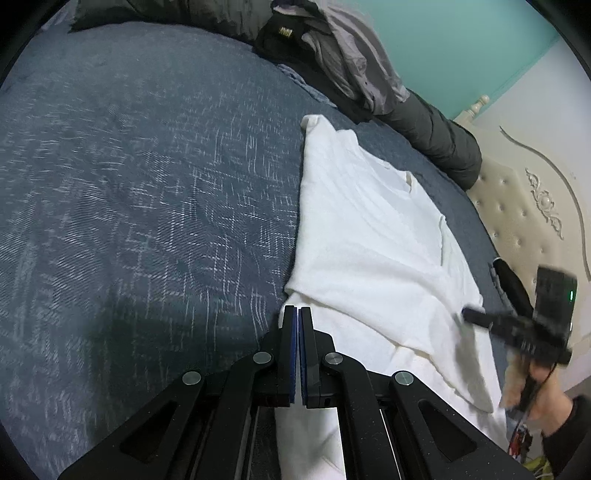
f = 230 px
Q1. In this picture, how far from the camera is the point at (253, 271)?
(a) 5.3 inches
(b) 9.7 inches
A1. a

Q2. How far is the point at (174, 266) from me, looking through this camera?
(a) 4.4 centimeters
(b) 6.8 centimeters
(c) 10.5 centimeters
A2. c

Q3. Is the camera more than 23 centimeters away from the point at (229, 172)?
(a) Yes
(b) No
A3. b

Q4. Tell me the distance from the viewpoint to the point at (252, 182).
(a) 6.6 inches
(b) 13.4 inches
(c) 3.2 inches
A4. a

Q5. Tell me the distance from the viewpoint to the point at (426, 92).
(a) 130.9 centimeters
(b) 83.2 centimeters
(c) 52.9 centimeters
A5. b

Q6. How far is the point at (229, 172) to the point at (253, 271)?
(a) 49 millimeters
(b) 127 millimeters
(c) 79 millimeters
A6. c

